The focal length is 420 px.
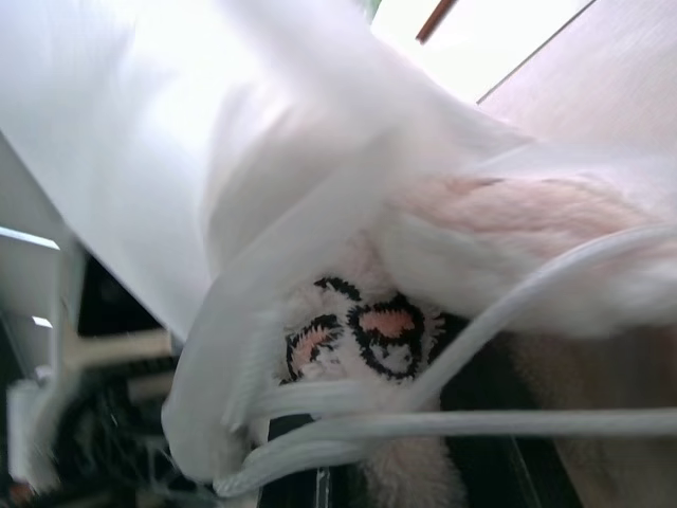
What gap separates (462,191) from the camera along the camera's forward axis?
0.067 m

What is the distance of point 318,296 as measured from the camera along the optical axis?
7.0 cm

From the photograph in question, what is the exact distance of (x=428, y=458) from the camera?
2.41 inches

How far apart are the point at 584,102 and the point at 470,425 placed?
12.5cm

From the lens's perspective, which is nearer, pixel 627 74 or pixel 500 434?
pixel 500 434

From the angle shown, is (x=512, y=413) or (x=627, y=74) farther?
(x=627, y=74)

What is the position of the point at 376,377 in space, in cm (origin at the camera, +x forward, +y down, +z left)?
(6.4, 1.9, -0.6)

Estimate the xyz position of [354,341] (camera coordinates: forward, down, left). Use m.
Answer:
(0.066, 0.014, -0.003)

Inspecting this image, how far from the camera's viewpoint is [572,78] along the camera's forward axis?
0.471 ft

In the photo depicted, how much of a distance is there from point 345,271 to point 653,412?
53 mm

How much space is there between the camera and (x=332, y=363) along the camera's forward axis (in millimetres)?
64

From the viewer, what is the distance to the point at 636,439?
0.074 m

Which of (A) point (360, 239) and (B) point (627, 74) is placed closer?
(A) point (360, 239)

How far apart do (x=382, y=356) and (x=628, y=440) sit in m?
0.049

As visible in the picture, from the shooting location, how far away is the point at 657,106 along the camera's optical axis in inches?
4.37

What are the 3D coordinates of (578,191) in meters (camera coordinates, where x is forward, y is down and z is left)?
(0.062, -0.010, -0.037)

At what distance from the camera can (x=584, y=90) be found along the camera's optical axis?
137 millimetres

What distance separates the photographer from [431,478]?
0.200ft

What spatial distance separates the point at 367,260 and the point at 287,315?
1.7cm

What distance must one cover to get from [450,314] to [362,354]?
0.052 feet
